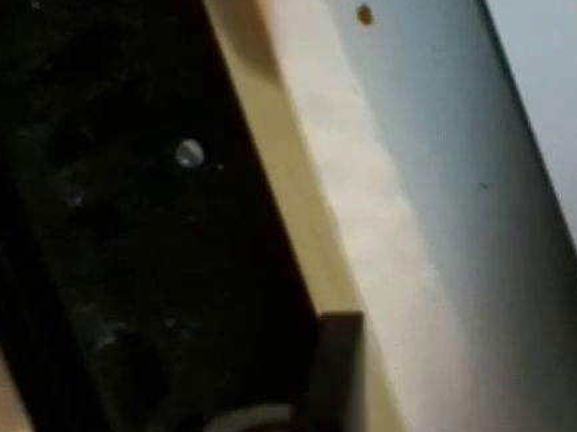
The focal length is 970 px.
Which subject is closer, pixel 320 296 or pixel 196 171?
pixel 320 296

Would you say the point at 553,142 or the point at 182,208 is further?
the point at 182,208

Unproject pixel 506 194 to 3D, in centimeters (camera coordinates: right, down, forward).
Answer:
(6.7, -0.7, 29.4)

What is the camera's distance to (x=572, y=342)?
0.308m

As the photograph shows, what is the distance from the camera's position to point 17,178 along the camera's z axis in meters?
0.270

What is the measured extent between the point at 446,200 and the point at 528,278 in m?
0.044

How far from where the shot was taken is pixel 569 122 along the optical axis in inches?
9.62

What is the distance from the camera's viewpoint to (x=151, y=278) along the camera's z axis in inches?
11.49

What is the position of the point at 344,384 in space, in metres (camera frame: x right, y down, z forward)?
(0.008, 0.023, 0.132)

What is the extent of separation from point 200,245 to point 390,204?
0.070 m

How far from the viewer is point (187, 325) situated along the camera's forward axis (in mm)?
297

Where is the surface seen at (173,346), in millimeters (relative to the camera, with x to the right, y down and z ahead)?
(-33, 38, 293)

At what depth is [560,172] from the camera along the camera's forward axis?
254 millimetres

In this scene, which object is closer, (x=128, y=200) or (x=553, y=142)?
(x=553, y=142)

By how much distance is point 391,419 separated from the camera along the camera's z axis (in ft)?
0.825

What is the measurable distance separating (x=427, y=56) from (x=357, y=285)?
0.073 m

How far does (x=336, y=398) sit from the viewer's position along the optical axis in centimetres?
12.9

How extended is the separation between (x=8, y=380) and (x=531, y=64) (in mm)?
154

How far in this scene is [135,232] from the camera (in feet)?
0.953

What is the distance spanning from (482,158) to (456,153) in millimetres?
12

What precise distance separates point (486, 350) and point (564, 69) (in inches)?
3.43
